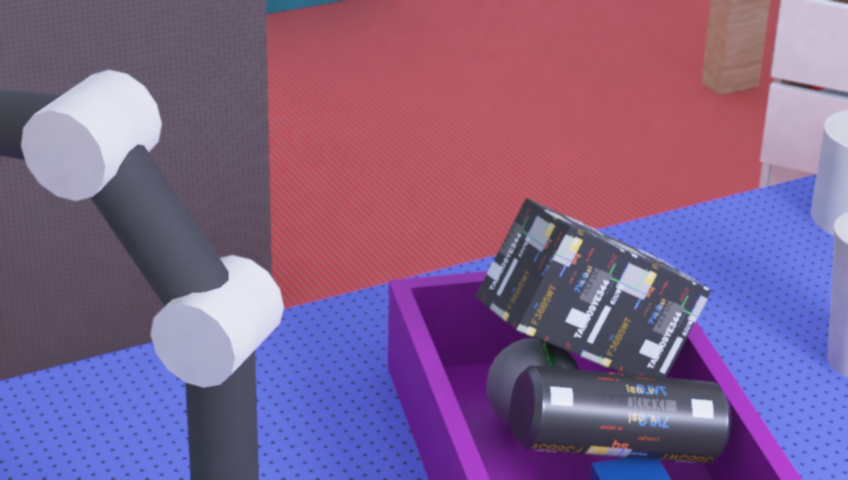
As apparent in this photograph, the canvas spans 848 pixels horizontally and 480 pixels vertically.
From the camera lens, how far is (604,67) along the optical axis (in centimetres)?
381.0

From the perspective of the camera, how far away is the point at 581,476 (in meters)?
1.17

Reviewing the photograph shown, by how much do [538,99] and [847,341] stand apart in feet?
7.94

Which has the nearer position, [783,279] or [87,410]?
[87,410]

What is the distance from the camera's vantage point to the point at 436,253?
3.09 m

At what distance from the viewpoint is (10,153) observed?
100.7 cm

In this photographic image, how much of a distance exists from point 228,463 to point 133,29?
5.378 feet

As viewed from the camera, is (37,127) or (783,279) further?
(783,279)

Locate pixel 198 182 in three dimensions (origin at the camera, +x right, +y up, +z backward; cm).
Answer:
(-35.4, 9.0, -271.3)

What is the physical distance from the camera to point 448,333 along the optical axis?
1262 mm

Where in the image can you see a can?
(619, 415)

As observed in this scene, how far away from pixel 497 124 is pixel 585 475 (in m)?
2.41

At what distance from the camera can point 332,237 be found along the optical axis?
10.261 ft

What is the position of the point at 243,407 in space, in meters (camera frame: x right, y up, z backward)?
(-0.102, -0.095, -0.978)

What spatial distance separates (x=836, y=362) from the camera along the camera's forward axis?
1.29 m

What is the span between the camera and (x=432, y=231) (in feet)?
10.35

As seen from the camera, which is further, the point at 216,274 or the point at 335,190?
the point at 335,190

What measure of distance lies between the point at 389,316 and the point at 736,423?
273 mm
